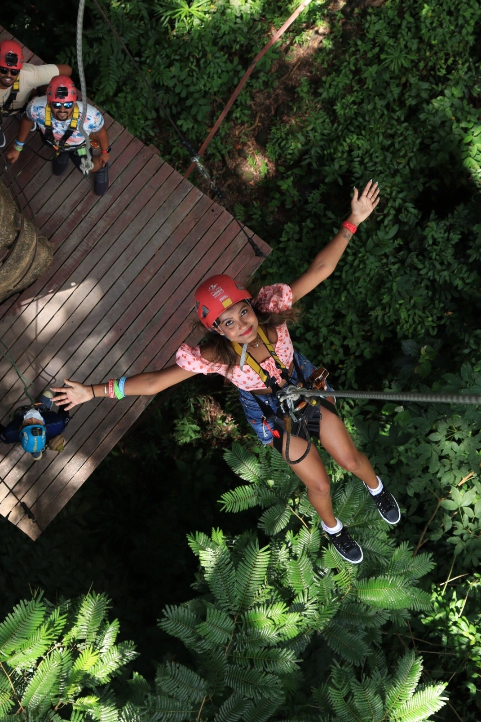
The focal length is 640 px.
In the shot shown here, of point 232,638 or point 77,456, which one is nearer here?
point 232,638

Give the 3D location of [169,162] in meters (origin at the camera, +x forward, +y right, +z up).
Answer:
(6.92, -0.78, 2.17)

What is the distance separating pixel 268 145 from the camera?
6873 millimetres

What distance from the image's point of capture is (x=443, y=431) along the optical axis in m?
5.12

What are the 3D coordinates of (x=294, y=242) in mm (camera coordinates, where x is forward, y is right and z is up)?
(6697, 568, 1240)

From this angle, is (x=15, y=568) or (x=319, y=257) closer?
(x=319, y=257)

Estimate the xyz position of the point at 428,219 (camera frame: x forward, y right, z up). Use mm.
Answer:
(6795, 1985, 1500)

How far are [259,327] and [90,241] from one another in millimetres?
2256

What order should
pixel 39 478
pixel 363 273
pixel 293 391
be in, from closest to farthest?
pixel 293 391 < pixel 39 478 < pixel 363 273

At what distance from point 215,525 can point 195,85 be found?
181 inches

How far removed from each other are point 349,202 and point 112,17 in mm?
3161

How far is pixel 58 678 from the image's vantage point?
3.55m

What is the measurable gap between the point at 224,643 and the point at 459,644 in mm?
2208

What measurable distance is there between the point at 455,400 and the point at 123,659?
8.81ft

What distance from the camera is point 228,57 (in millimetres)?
6937

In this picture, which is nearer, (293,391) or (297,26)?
(293,391)

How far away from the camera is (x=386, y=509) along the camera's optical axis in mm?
4705

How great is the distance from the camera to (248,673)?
373 centimetres

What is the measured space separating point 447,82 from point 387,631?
5.34m

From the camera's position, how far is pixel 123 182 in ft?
18.1

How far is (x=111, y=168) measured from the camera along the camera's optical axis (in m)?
5.53

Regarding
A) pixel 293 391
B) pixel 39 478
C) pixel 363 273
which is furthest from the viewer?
pixel 363 273

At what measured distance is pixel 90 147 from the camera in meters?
5.05
